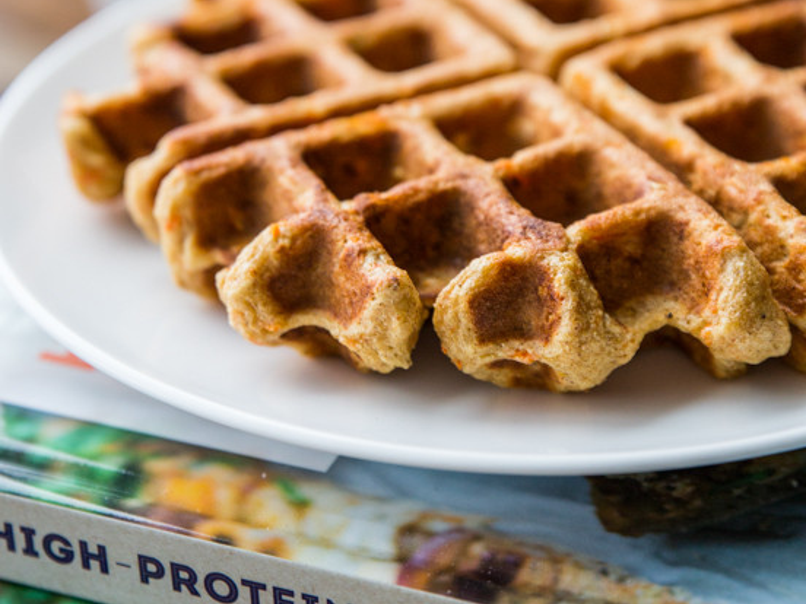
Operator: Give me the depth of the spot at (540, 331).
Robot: 399 mm
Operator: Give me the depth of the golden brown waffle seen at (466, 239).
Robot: 422 mm
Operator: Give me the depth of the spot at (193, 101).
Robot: 452 mm
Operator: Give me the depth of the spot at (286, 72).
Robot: 468 mm
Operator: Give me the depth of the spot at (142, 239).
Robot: 439 mm
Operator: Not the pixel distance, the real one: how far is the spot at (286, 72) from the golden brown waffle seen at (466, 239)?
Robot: 69 mm
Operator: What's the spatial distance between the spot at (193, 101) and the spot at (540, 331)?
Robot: 98 mm
